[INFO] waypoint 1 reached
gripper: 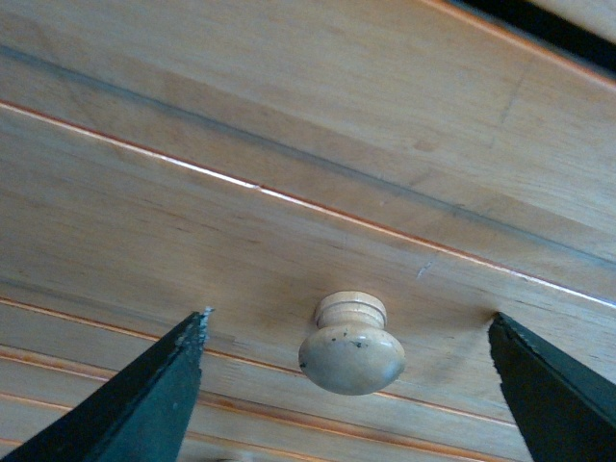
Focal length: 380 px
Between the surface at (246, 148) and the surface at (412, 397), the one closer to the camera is the surface at (246, 148).
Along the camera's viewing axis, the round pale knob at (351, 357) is 3.4 in out.
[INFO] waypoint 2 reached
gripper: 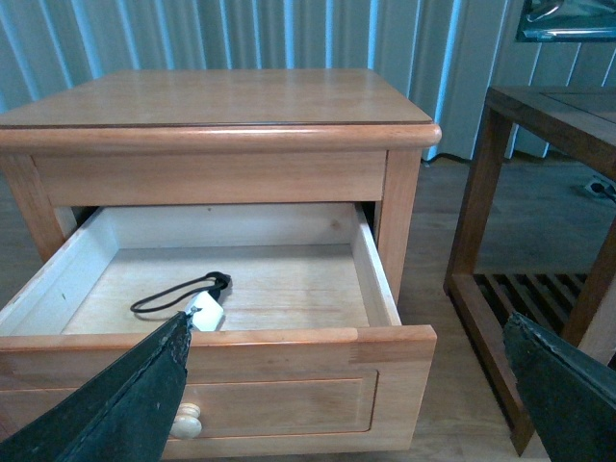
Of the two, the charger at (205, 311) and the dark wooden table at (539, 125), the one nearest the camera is the charger.
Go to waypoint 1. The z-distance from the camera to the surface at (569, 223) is 3.1 in.
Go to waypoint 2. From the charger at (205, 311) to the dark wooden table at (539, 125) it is 20.3 in.
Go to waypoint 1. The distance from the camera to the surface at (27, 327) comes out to 4.8 in.
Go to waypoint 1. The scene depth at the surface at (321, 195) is 3.1 in.
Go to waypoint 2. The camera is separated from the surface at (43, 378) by 10.8 in.
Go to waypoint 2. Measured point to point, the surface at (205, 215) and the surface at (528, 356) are 18.8 in apart.
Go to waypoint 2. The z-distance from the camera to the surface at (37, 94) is 61.0 in.
